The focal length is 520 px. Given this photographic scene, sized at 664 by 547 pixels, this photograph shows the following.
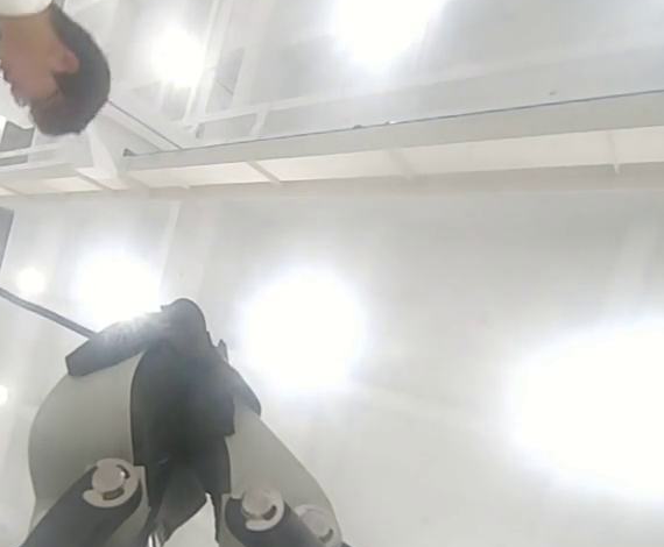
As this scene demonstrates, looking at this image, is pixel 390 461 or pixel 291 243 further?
pixel 291 243

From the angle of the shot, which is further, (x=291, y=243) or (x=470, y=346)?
(x=291, y=243)

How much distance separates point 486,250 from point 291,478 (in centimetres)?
279.6

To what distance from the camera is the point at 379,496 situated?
2631 millimetres

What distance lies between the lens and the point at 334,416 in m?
2.885

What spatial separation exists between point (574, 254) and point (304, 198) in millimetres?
1447

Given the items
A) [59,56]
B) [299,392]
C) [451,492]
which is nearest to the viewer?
[59,56]

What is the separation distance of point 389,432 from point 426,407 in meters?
0.223

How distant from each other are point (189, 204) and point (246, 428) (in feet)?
12.988

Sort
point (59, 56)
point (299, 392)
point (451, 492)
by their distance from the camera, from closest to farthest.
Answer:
1. point (59, 56)
2. point (451, 492)
3. point (299, 392)

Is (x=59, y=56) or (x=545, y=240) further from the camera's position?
(x=545, y=240)

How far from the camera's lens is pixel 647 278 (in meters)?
2.467

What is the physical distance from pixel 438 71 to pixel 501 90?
1.202 feet

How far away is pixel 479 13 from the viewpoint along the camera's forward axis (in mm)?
3203

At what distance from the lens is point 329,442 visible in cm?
285.6

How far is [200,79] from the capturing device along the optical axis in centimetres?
393.1

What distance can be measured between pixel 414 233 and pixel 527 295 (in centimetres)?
66.5

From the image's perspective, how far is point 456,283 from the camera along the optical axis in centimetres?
283.2

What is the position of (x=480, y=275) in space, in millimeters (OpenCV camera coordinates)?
(648, 50, 2775)

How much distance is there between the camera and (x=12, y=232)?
212.95 inches

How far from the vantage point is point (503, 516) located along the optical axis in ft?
7.715

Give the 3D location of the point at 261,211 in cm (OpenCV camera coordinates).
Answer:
(-50.5, -38.5, 356.8)

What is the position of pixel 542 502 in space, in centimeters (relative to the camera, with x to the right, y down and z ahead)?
(83.5, 97.3, 230.9)
